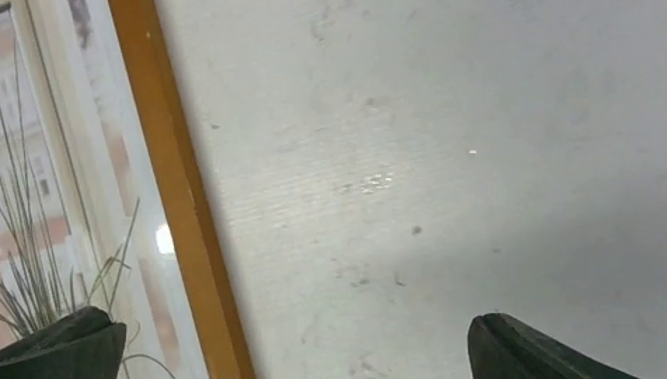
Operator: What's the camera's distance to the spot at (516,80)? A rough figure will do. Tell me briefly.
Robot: Approximately 32cm.
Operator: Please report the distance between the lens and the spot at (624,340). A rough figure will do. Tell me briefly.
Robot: Somewhere near 31cm.
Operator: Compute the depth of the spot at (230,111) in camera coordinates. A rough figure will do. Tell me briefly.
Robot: Close to 35cm.
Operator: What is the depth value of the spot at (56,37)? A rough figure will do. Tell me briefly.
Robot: Looks like 37cm.
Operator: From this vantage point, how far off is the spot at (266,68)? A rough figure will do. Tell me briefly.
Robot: The depth is 35cm.
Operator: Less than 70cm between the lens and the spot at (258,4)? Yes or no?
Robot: yes
